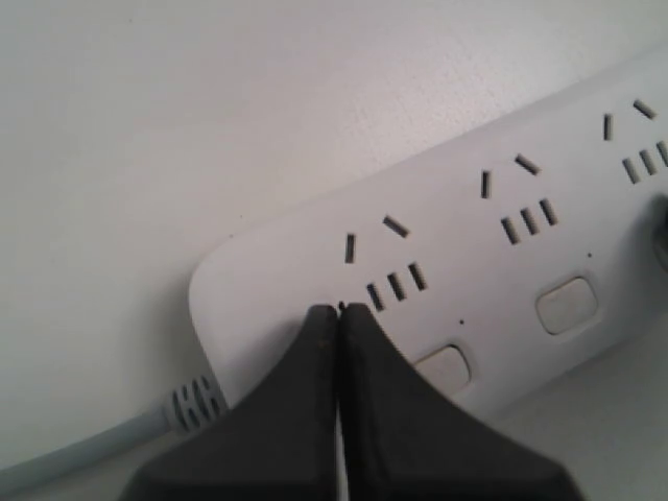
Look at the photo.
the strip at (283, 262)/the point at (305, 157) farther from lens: The point at (305, 157)
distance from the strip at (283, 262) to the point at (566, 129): 9.0 centimetres
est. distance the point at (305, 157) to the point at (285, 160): 0.6 centimetres
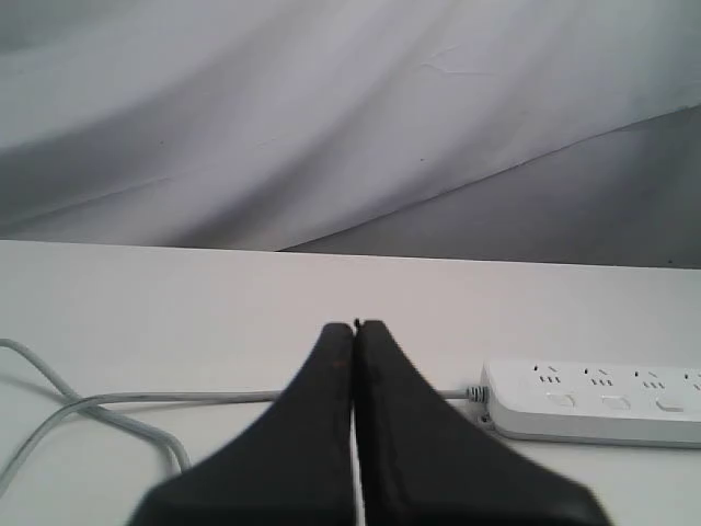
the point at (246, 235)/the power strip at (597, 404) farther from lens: The point at (246, 235)
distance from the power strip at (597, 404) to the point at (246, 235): 61.2 centimetres
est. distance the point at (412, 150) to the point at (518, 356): 45.1 centimetres
